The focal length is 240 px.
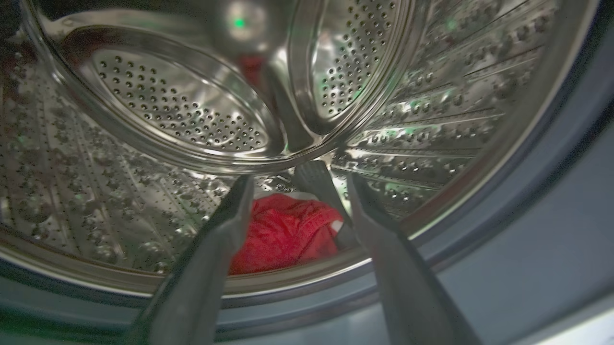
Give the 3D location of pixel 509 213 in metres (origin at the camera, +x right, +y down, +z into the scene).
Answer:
(0.138, 0.031, 0.157)

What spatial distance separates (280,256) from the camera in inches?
9.73

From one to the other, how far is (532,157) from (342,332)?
0.600 ft

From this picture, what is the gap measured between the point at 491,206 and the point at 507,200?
1.1cm

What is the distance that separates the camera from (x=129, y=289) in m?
0.153

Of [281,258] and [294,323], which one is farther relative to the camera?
[281,258]

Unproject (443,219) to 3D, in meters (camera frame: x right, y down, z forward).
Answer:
(0.110, 0.041, 0.187)

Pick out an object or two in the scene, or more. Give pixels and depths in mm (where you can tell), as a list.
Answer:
- red garment (283, 233): 271 mm
- steel drum (143, 110)

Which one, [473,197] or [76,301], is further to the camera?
[473,197]

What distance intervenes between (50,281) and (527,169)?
29.1 centimetres

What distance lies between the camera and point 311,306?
199 mm

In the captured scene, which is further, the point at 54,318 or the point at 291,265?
the point at 291,265

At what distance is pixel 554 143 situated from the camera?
13.9 cm

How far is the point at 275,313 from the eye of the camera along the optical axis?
19.4 cm

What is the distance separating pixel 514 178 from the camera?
0.521 ft

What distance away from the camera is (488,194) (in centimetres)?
17.1

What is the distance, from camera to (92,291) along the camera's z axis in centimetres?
13.6

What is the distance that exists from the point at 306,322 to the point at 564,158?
0.210 meters
